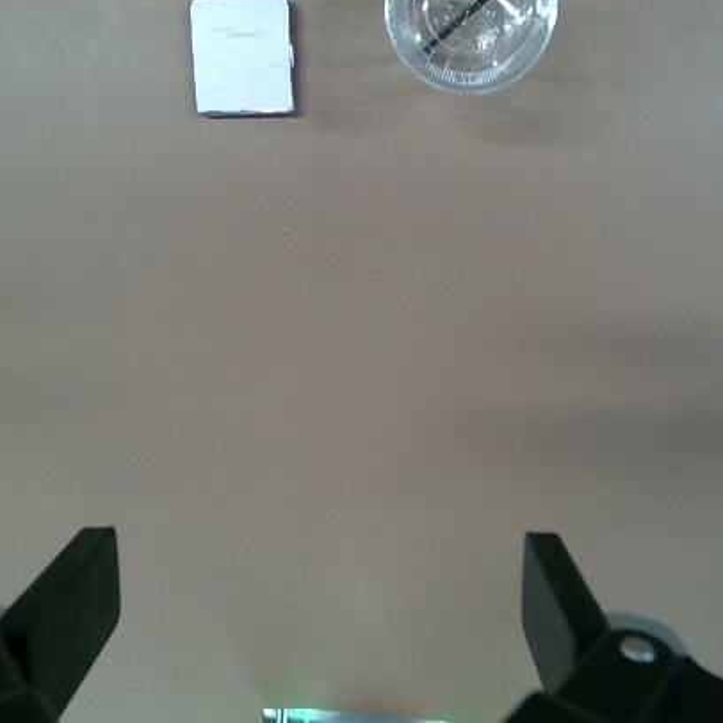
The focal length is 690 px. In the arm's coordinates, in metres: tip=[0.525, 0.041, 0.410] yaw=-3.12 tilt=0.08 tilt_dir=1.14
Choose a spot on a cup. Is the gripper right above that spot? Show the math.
Cup: pixel (472, 0)
Spot straight below the gripper: (372, 277)
Gap right in the picture ≈ 0.063 m
Gap up in the picture ≈ 0.184 m
Picture right, in the arm's axes = (cos(yaw), sin(yaw)) = (cos(-3.12), sin(-3.12)) = (-1.000, -0.022)
Picture up, in the arm's axes = (-sin(yaw), cos(yaw)) = (0.022, -1.000)
Move = gap right × picture right + gap up × picture up = 0.063 × (-1.000, -0.022) + 0.184 × (0.022, -1.000) = (-0.059, -0.185) m
Goal = tip + move = (0.525, 0.041) + (-0.059, -0.185) = (0.466, -0.144) m
Length of the move = √((-0.059)² + (-0.185)²) = 0.194 m
Lined up (within 0.02 m)? 0.194 ≥ 0.02, so no
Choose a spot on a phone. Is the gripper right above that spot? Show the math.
Phone: pixel (241, 56)
Spot straight below the gripper: (372, 277)
Gap right in the picture ≈ -0.096 m
Gap up in the picture ≈ 0.173 m
Picture right, in the arm's axes = (cos(yaw), sin(yaw)) = (cos(-3.12), sin(-3.12)) = (-1.000, -0.022)
Picture up, in the arm's axes = (-sin(yaw), cos(yaw)) = (0.022, -1.000)
Move = gap right × picture right + gap up × picture up = -0.096 × (-1.000, -0.022) + 0.173 × (0.022, -1.000) = (0.100, -0.171) m
Goal = tip + move = (0.525, 0.041) + (0.100, -0.171) = (0.625, -0.130) m
Length of the move = √(0.100² + (-0.171)²) = 0.198 m
Lined up (within 0.02 m)? 0.198 ≥ 0.02, so no
